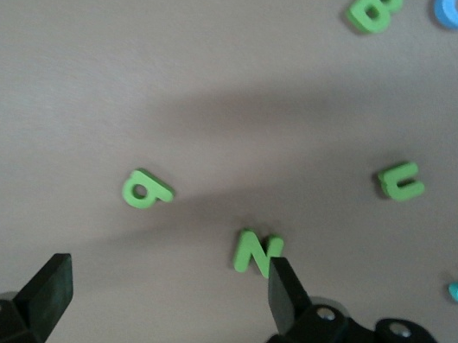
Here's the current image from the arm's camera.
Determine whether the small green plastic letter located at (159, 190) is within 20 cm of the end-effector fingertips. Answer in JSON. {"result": true}
